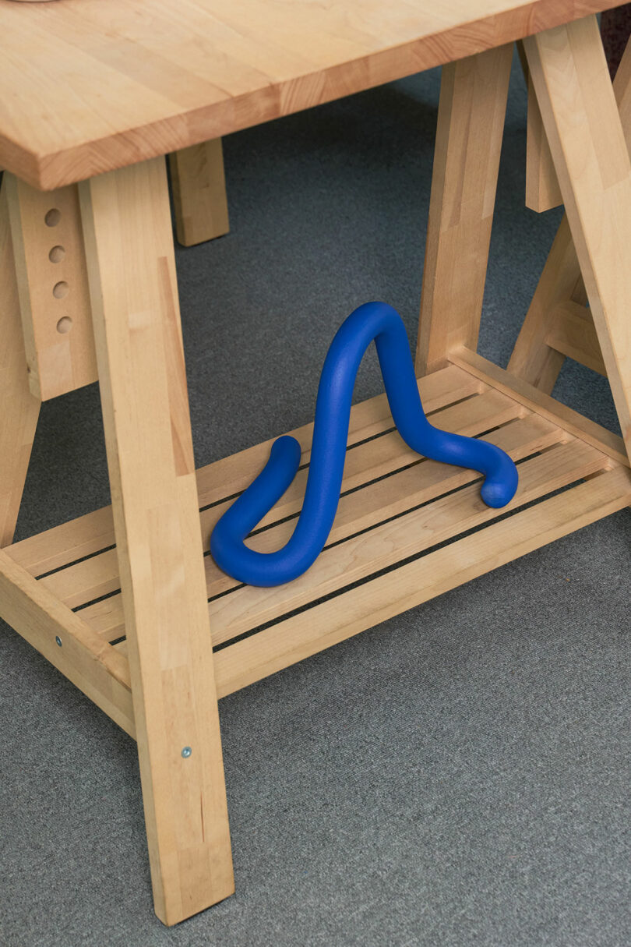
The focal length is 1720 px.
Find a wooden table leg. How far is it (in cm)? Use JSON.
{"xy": [159, 534], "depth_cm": 155.2}
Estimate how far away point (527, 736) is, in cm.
186.9
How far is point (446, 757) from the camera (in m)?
1.845
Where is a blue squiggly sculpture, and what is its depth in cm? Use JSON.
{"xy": [335, 453], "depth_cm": 181.2}
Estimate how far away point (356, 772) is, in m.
1.831
